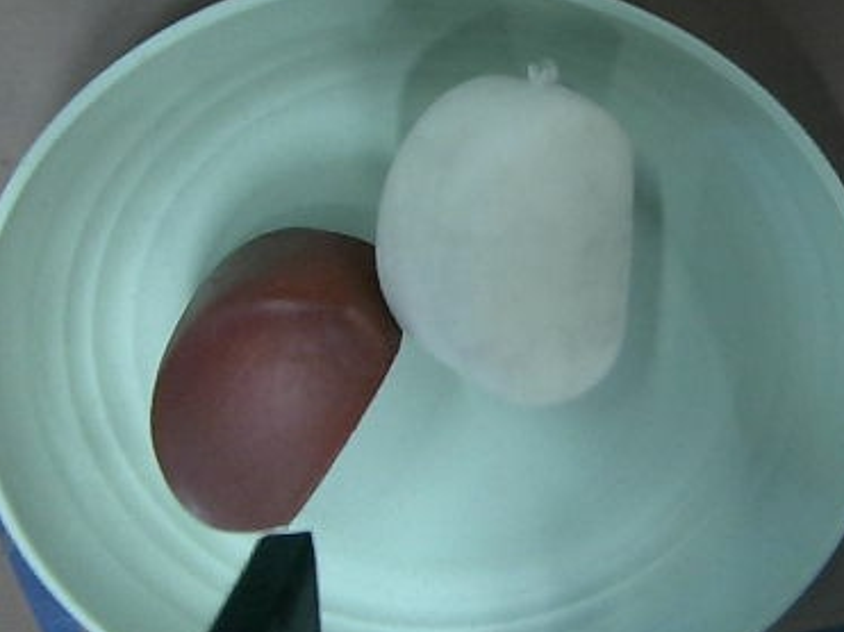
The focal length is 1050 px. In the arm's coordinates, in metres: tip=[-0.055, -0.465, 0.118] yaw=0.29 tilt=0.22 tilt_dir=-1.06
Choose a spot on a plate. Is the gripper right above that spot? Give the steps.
Plate: at (556, 562)
Going straight down, the gripper lands at: (600, 381)
Offset right in the picture ≈ -0.009 m
Offset up in the picture ≈ -0.075 m
Picture right, in the arm's axes = (cos(yaw), sin(yaw)) = (cos(0.29), sin(0.29)) = (0.958, 0.286)
Picture up, in the arm's axes = (-sin(yaw), cos(yaw)) = (-0.286, 0.958)
Move = offset right × picture right + offset up × picture up = -0.009 × (0.958, 0.286) + (-0.075) × (-0.286, 0.958) = (0.013, -0.074) m
Goal = tip + move = (-0.055, -0.465) + (0.013, -0.074) = (-0.042, -0.539) m
Distance to move = √(0.013² + (-0.074)²) = 0.075 m
Lined up (within 0.02 m)? 0.075 ≥ 0.02, so no
